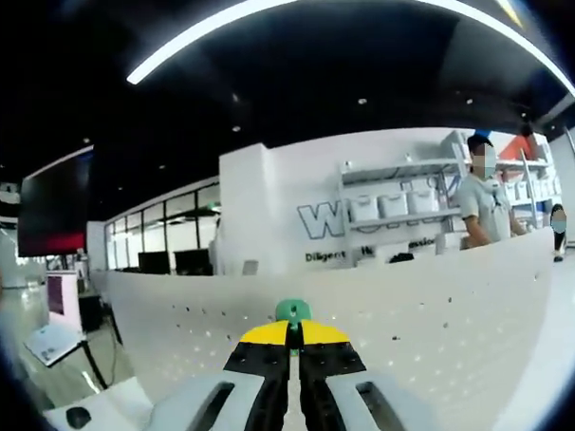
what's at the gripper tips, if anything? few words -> a small green object
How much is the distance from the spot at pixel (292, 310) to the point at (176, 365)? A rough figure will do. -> approx 9 inches
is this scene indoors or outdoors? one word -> Indoors
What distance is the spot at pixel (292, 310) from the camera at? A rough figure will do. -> Estimated at 5 inches.
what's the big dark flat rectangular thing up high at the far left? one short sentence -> It looks like a large display screen.
